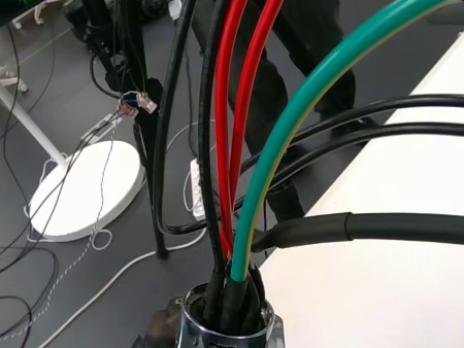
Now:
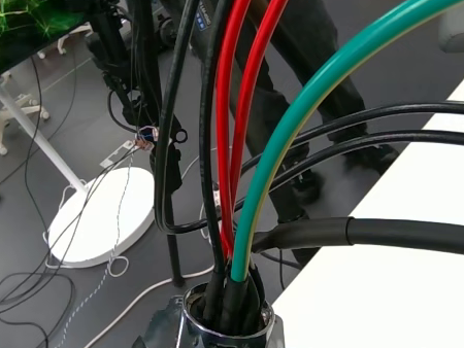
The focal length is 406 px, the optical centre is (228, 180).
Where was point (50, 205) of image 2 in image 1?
[30, 179]
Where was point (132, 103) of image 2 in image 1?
[115, 68]
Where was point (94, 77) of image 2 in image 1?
[73, 49]
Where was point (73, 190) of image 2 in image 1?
[54, 164]
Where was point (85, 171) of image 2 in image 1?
[65, 145]
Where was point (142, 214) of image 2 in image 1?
[125, 188]
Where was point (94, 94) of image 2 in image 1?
[73, 66]
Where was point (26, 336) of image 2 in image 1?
[9, 309]
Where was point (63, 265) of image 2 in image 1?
[44, 238]
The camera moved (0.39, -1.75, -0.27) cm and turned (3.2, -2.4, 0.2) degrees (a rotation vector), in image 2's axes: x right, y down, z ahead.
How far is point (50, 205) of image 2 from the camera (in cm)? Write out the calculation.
In image 1: (30, 179)
Lens distortion: small
Without the rotation = (30, 179) rotated by (-3.2, 2.4, -0.2) degrees = (50, 202)
Disparity in y = 202 − 205 = -3 px, too small to triangulate
Estimated depth ≈ 213.3 cm
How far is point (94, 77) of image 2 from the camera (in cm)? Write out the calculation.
In image 1: (73, 49)
Lens distortion: small
Without the rotation = (73, 49) rotated by (-3.2, 2.4, -0.2) degrees = (94, 76)
Disparity in y = 76 − 77 = -1 px, too small to triangulate
Estimated depth ≈ 318.9 cm
